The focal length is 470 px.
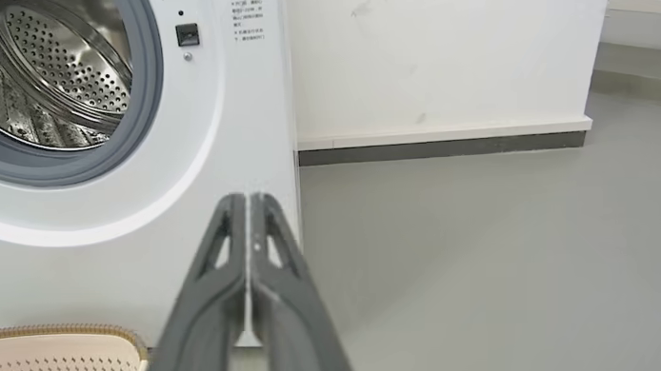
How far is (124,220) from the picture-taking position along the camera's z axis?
1.854 ft

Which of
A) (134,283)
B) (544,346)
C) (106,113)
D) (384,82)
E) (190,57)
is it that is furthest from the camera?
(384,82)

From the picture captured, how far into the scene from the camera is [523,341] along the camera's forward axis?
2.438ft

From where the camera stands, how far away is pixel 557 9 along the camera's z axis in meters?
1.07

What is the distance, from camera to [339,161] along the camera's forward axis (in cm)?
120.7

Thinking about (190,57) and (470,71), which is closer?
(190,57)

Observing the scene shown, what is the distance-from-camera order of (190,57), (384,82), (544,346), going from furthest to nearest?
1. (384,82)
2. (544,346)
3. (190,57)

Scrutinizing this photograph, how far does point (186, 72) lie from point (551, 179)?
2.965ft

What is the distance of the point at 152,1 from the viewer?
44.2 centimetres

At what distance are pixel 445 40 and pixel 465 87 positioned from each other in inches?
4.90

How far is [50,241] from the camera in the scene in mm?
564

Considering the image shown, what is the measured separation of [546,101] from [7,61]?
1167 millimetres

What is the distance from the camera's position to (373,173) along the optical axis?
46.12 inches

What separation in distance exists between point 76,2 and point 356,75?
60.9 centimetres

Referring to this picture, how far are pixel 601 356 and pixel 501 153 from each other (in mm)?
603

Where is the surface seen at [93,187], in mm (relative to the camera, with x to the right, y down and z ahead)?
(-294, 3, 544)

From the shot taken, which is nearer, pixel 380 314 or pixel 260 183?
pixel 260 183

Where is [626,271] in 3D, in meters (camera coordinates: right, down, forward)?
(0.481, 0.142, 0.864)

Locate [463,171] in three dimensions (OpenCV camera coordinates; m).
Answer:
(0.300, -0.033, 1.161)

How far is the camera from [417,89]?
1128 mm

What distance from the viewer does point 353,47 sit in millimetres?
1065

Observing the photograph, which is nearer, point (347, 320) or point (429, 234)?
point (347, 320)

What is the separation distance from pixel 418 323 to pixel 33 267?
0.58 meters
